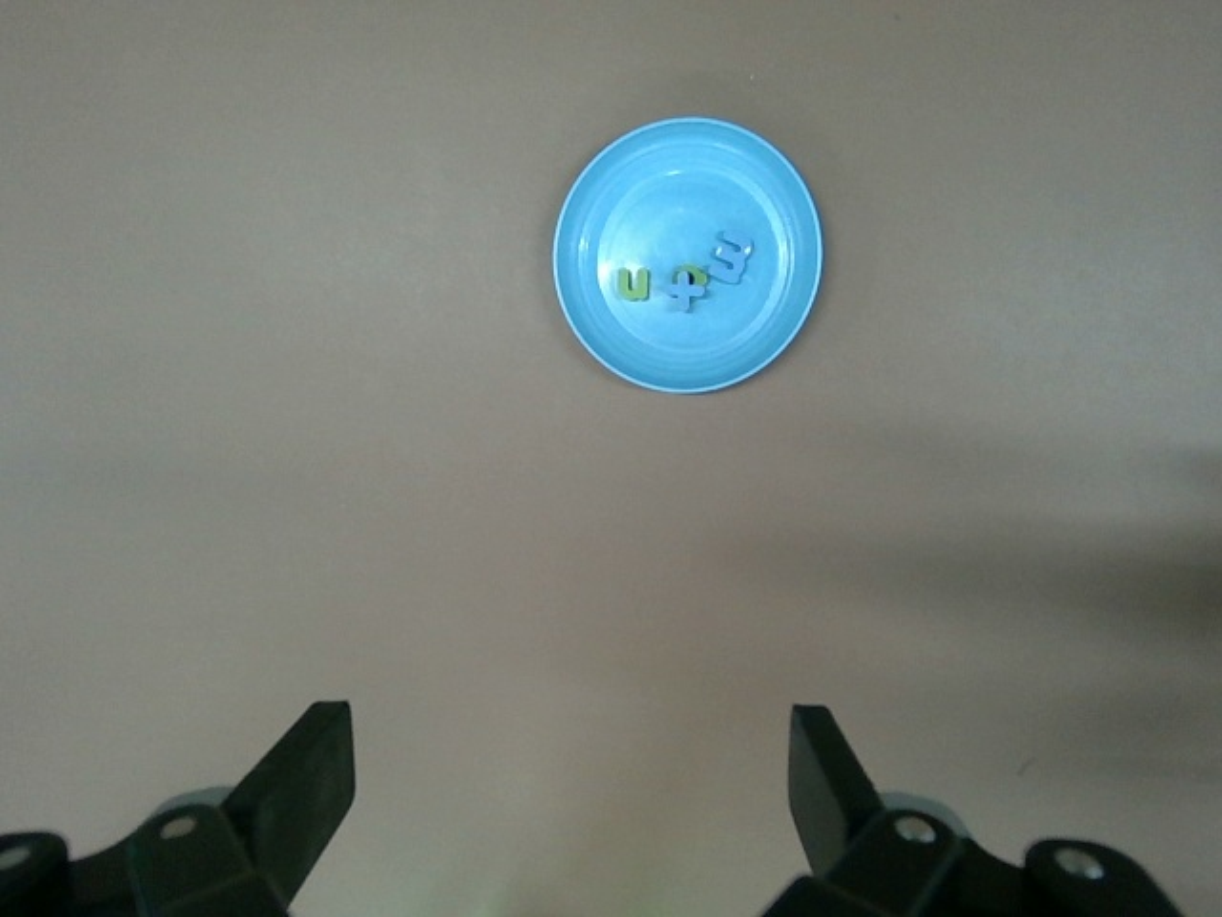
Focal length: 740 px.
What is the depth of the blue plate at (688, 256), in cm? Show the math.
Actual span ≈ 20.0 cm
Edges: (688, 117), (688, 392)
Span in pixels = 392 − 117 = 275 px
Depth = focal length × actual span / span in pixels = 740 × 20.0 / 275 = 53.8 cm
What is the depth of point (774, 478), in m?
0.598
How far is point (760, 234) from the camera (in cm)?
55.8
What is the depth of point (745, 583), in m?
0.614
